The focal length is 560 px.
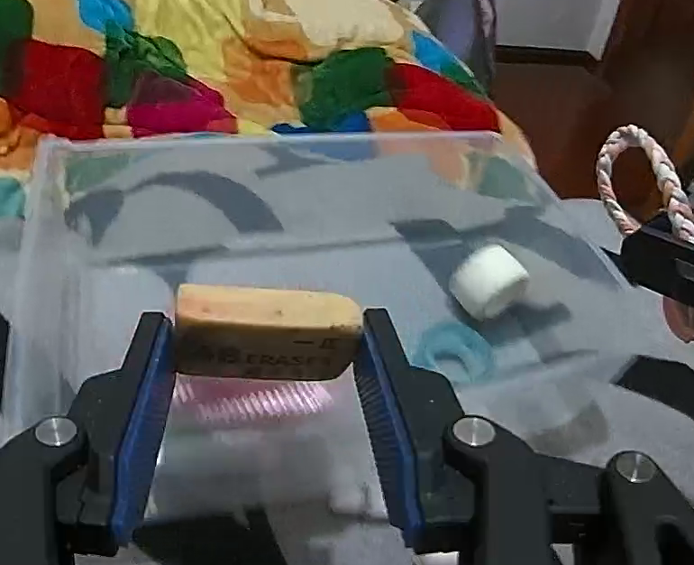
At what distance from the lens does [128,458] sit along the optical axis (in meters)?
0.076

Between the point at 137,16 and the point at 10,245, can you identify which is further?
the point at 137,16

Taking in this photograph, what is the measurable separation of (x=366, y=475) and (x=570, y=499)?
150mm

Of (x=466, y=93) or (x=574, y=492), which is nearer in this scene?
(x=574, y=492)

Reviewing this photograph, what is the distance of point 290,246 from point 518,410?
165mm

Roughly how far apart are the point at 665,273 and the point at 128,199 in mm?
237

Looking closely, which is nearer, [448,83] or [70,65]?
[70,65]

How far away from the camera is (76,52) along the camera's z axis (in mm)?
585

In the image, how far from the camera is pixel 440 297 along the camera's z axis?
316mm

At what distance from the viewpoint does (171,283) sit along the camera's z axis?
0.282 m

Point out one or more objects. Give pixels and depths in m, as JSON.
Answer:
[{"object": "eraser", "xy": [267, 333], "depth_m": 0.115}]

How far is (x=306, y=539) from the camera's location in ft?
0.684

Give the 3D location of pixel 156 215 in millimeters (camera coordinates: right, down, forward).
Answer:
(-98, -33, 272)

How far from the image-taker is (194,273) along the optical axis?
0.290 m

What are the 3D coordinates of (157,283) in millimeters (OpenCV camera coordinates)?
(-99, 2, 279)

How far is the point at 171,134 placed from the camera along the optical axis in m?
0.646

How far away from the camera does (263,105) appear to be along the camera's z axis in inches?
29.30

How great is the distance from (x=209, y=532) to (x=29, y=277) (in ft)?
0.395
